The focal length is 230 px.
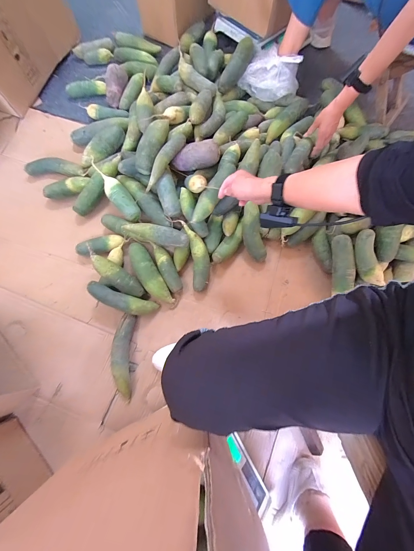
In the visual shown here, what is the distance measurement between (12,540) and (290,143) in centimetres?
108.0

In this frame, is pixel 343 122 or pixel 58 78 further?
pixel 58 78

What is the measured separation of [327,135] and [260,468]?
1025mm

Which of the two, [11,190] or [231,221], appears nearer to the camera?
[231,221]

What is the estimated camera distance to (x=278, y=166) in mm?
730

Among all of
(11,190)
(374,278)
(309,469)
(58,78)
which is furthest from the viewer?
(58,78)

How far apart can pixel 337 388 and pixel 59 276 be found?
0.818m

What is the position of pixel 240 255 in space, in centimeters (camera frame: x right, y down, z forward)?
(11.5, -6.8, 80.0)

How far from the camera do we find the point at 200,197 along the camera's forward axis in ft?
2.241

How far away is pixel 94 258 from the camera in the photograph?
2.174 ft

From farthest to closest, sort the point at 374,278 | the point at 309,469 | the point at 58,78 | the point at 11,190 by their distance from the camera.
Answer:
the point at 58,78, the point at 11,190, the point at 374,278, the point at 309,469

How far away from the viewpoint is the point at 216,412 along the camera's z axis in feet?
0.939

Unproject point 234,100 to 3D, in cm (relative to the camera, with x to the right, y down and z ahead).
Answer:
(11.2, -70.5, 93.3)

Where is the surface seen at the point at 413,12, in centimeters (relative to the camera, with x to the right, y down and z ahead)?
(44.8, -57.1, 50.2)

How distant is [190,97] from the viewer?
0.864 meters

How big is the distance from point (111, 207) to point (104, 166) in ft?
0.457

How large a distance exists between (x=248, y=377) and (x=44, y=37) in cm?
139.7

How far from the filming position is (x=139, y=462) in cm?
30.9

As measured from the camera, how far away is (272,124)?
88.1cm

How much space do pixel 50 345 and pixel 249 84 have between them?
1218 mm

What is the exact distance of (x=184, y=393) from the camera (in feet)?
0.953

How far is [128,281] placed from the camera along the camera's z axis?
693mm

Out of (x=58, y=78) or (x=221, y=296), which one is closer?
(x=221, y=296)
